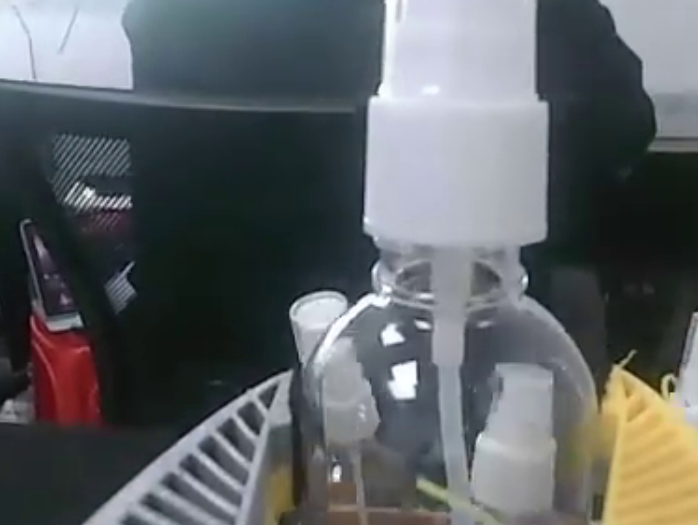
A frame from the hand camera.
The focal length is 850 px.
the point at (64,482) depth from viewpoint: 46.4 centimeters
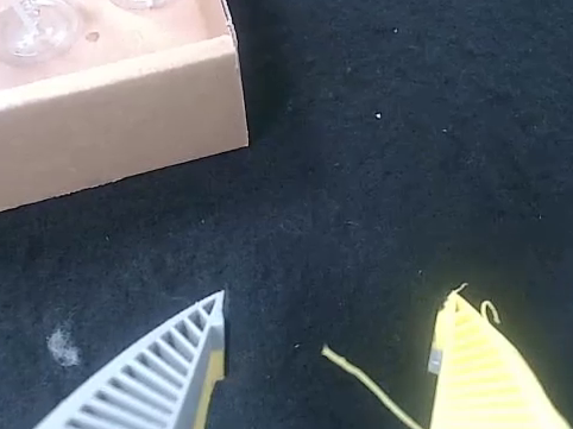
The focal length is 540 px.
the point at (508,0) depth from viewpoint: 25.0 centimeters
